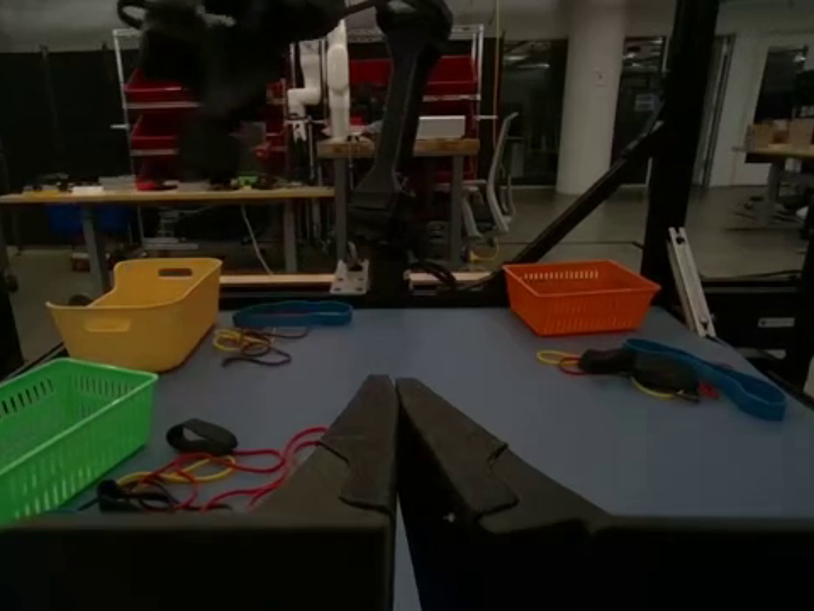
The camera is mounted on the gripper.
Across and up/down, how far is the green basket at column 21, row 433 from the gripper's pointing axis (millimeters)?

Left: 278mm, down: 189mm.

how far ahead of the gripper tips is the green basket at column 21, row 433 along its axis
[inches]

11.1in.

